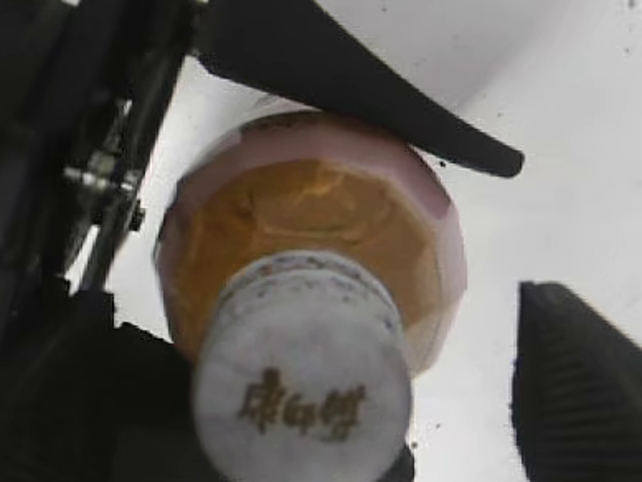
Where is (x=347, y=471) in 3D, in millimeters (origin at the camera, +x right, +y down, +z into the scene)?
(3, 29, 105)

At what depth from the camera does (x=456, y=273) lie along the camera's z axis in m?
0.160

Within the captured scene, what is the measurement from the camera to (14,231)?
119 mm

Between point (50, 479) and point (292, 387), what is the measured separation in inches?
1.16

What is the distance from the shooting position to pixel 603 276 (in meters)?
0.331

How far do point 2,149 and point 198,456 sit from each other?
6.6 centimetres

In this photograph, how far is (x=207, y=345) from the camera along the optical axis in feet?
0.346

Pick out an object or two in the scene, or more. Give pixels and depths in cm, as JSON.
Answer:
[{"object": "cap", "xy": [301, 385], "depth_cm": 10.2}]

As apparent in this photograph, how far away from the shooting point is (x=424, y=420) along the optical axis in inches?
13.60

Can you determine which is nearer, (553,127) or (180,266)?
(180,266)

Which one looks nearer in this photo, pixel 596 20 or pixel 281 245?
pixel 281 245

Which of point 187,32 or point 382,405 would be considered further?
point 187,32

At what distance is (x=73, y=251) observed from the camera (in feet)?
0.499

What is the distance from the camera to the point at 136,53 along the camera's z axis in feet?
0.461

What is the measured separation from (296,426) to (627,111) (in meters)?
0.256

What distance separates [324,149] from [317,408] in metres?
0.056

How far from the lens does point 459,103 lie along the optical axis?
315 millimetres

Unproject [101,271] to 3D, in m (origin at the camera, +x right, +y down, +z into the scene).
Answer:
(-0.042, 0.006, 0.158)
